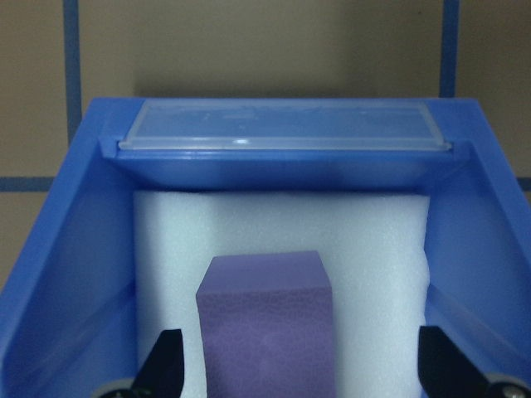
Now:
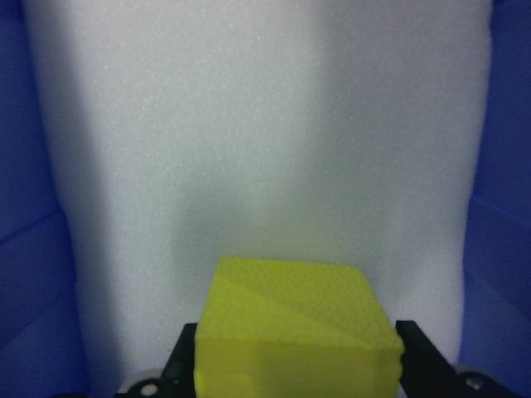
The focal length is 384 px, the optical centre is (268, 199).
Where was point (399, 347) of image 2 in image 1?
on the gripper
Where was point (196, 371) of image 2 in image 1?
on the gripper
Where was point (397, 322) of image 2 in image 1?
on the gripper
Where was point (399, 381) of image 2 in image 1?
on the gripper
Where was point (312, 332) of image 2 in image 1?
out of view
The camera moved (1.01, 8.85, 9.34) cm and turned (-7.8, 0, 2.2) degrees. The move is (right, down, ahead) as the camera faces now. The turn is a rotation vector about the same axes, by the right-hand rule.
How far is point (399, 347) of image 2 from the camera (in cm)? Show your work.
In image 1: it moves with the camera, so can't triangulate
Depth by eye: about 12.1 cm
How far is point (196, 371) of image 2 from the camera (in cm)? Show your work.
In image 1: it moves with the camera, so can't triangulate
Depth by eye: about 11.5 cm
